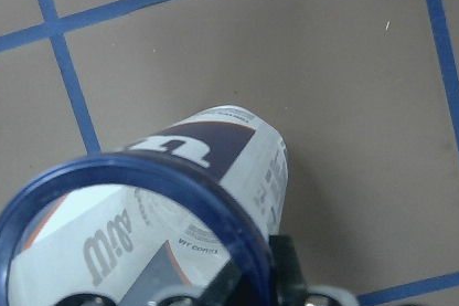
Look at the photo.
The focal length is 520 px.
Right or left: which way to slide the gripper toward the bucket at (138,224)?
left
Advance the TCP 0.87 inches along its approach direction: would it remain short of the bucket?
yes
